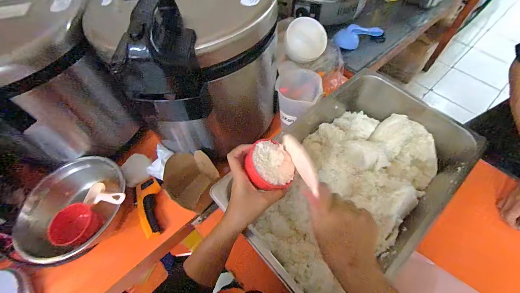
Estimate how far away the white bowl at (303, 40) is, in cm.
75.8
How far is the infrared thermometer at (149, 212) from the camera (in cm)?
59.7
